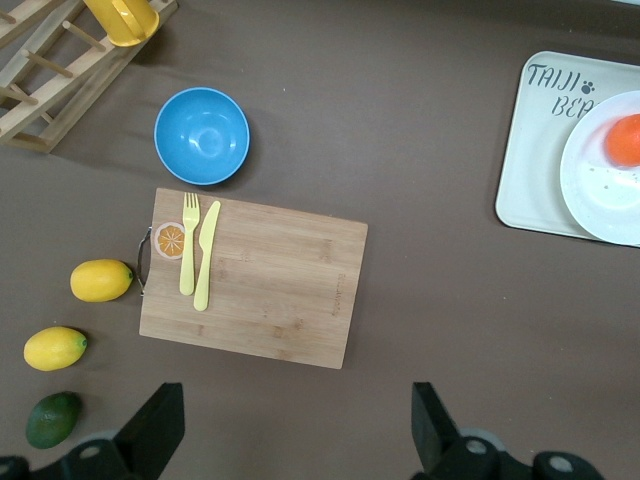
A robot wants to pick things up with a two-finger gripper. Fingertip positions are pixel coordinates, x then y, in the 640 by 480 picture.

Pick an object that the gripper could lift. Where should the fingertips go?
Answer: [[104, 252], [106, 305]]

